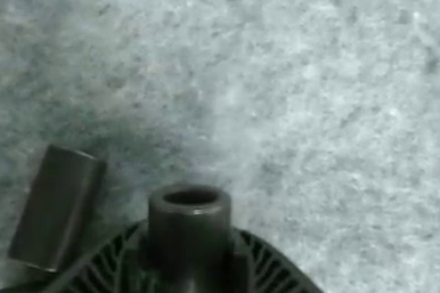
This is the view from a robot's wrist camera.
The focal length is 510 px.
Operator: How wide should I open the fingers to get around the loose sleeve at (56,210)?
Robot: 1.7 centimeters wide.
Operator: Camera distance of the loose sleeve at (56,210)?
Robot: It's 13.9 centimeters away.
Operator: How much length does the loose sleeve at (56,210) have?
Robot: It measures roughly 3.3 centimeters.
